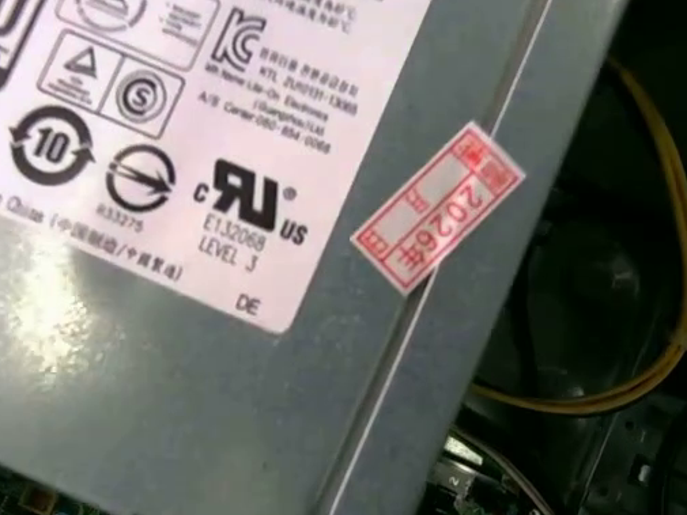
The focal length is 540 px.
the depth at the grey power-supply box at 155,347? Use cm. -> The distance from the camera to the grey power-supply box at 155,347 is 4.5 centimeters.
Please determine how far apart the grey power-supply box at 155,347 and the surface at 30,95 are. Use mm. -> The distance from the grey power-supply box at 155,347 to the surface at 30,95 is 25 millimeters.
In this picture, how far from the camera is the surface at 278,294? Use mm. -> The surface at 278,294 appears at a camera distance of 46 millimeters.
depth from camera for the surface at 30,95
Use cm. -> From where the picture was taken, the surface at 30,95 is about 4.6 centimeters away.
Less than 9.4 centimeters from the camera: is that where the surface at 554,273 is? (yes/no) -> no
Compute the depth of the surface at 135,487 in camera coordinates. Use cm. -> The surface at 135,487 appears at a camera distance of 4.4 centimeters.
